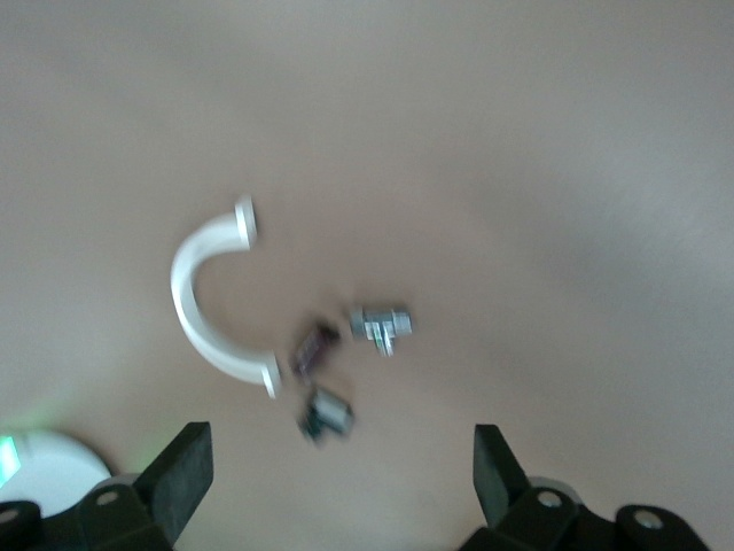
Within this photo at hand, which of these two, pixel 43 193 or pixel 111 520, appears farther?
pixel 43 193

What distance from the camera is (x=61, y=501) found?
1.819 feet

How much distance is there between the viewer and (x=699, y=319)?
15.90 inches

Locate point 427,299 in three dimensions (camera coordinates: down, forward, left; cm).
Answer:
(1.8, 42.9, -5.4)

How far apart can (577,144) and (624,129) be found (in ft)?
0.115

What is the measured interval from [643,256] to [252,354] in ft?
1.286

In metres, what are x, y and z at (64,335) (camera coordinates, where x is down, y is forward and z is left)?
(0.064, 0.507, 0.352)

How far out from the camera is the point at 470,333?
0.440 m

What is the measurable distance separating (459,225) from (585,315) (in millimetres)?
150

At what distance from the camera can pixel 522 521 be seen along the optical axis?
0.316 feet

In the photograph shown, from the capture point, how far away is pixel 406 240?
1.331 ft

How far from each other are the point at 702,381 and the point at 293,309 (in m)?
0.411

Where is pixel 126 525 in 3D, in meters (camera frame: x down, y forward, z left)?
(0.051, 0.092, 0.051)

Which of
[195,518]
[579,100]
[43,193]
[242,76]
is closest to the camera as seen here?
[579,100]

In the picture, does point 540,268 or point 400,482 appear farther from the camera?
point 400,482

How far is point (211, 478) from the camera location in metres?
0.154

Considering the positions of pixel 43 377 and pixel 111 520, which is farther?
pixel 43 377

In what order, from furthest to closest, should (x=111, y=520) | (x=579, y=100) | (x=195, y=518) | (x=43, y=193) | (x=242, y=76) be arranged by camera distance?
(x=195, y=518) → (x=43, y=193) → (x=242, y=76) → (x=579, y=100) → (x=111, y=520)

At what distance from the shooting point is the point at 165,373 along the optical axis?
0.513 meters

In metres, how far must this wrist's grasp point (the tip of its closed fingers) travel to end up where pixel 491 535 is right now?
0.086

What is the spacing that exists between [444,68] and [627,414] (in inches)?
15.29

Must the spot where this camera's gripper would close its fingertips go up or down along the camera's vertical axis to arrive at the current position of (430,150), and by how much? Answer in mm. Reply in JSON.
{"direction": "up", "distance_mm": 170}

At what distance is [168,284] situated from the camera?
45.8 centimetres

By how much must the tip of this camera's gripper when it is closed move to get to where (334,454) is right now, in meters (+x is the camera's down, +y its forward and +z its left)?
(0.148, 0.372, 0.034)

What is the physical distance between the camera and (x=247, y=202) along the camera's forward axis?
407 millimetres

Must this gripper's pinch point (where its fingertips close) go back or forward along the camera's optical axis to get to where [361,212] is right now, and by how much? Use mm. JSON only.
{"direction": "forward", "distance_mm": 235}

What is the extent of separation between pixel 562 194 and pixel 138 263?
410 millimetres
